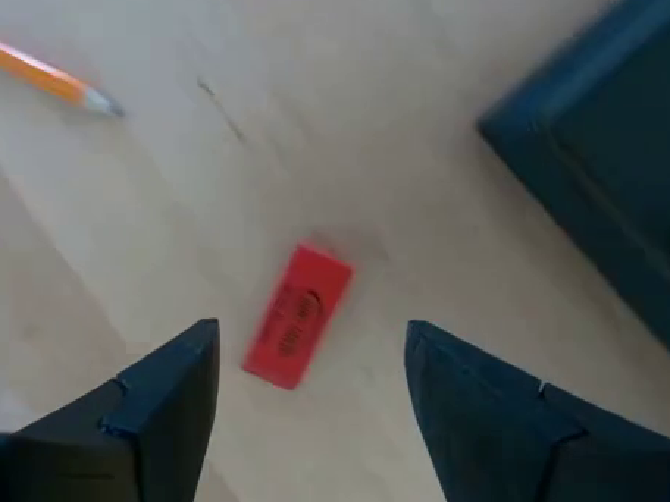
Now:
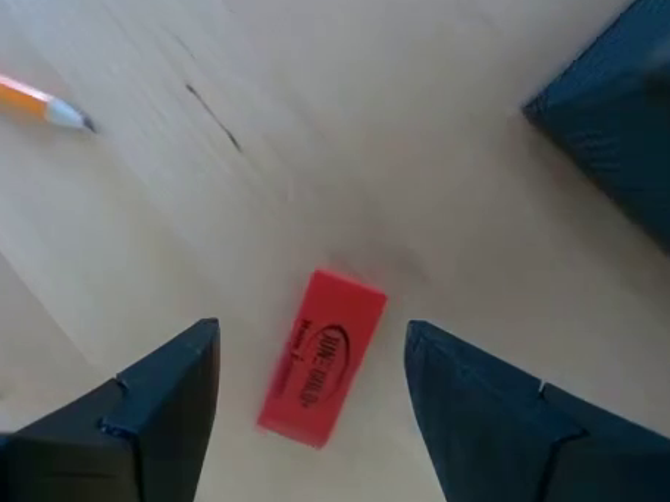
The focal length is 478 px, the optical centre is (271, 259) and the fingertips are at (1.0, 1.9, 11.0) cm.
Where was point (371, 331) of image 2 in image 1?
[339, 297]
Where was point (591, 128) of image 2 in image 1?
[513, 155]
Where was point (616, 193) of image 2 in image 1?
[543, 201]
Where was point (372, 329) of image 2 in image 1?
[340, 295]
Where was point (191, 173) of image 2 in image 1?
[200, 158]
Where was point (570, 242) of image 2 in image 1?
[503, 235]
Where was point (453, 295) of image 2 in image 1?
[407, 271]
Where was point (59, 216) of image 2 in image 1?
[86, 186]
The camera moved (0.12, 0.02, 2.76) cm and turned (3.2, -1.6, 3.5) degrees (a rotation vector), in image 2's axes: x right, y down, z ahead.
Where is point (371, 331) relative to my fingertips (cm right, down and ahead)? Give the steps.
In image 1: (339, 297)
Lens distortion: small
Without the rotation = (339, 297) rotated by (-3.2, 1.6, -3.5) degrees = (356, 320)
Disparity in x = 356 - 371 = -15 px
Pixels from centre = 356 - 271 = 85 px
Depth = (focal length × move right - pixels from centre × move ahead) / disparity = (478 × 0.12 - 85 × 2.76) / (-15) = (57.36 - 234.6) / (-15) = -177.24 / (-15) = 11.8 cm
Right of the camera = (x - centre x) × depth / focal length = (371 - 271) × 11.8 / 478 = 2.5 cm
Down from the camera = (y - centre y) × depth / focal length = (331 - 259) × 11.8 / 478 = 1.8 cm
Offset = (right, down, depth) - fingertips = (2.5, 1.8, 11.8) - (1.0, 1.9, 11.0) = (1.5, -0.1, 0.8) cm
Would the fingertips close on that exact spot? maybe
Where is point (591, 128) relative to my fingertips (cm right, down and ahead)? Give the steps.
In image 1: (513, 155)
Lens distortion: small
Without the rotation = (513, 155) rotated by (-3.2, 1.6, -3.5) degrees = (521, 166)
Disparity in x = 521 - 591 = -70 px
Pixels from centre = 521 - 271 = 250 px
Depth = (focal length × move right - pixels from centre × move ahead) / disparity = (478 × 0.12 - 250 × 2.76) / (-70) = (57.36 - 690) / (-70) = -632.64 / (-70) = 9.0 cm
Right of the camera = (x - centre x) × depth / focal length = (591 - 271) × 9.0 / 478 = 6.0 cm
Down from the camera = (y - centre y) × depth / focal length = (128 - 259) × 9.0 / 478 = -2.5 cm
Offset = (right, down, depth) - fingertips = (6.0, -2.5, 9.0) - (1.0, 1.9, 11.0) = (5.0, -4.4, -2.0) cm
Would the fingertips close on that exact spot? no
